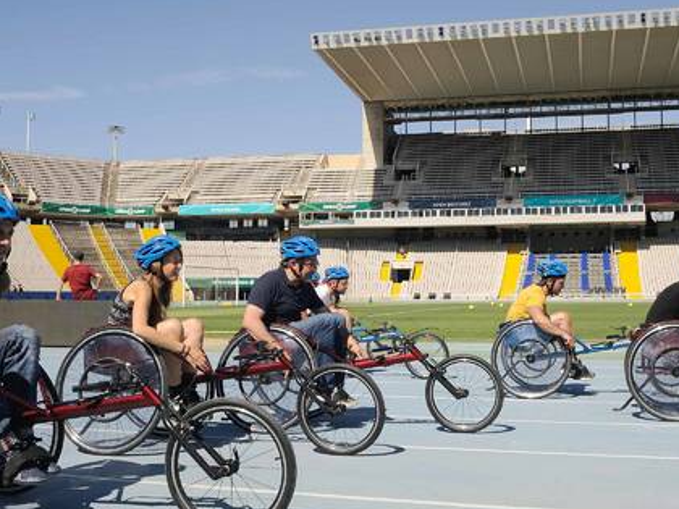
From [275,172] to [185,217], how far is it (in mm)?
7872

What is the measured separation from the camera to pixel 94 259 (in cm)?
5497

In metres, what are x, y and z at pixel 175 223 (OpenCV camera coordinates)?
(-12.91, -2.42, 65.07)

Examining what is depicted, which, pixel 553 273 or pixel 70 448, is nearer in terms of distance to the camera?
pixel 70 448

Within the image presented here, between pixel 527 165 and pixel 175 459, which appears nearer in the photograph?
pixel 175 459

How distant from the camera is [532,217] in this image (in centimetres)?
5350

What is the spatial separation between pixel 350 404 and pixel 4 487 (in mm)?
2461

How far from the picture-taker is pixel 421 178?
58318mm

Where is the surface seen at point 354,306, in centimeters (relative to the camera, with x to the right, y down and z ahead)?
(76, 250, 3956)

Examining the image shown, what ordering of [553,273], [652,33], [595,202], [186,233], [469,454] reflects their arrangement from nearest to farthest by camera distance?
[469,454]
[553,273]
[652,33]
[595,202]
[186,233]

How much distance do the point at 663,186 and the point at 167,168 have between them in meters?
38.0

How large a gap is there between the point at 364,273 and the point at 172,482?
50452mm

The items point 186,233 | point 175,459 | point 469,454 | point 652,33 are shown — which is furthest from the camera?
point 186,233

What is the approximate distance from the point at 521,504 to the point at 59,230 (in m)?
56.6

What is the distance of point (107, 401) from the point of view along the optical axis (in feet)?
15.3

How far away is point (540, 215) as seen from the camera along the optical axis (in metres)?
53.5

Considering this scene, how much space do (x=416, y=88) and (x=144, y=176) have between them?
25138 mm

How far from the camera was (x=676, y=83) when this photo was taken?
5169 cm

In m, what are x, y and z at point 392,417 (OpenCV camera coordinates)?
(0.49, 1.50, 7.51)

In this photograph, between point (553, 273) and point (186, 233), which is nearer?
point (553, 273)

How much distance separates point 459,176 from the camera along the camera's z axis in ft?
189

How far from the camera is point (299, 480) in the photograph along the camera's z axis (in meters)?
5.01

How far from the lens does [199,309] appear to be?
131 feet
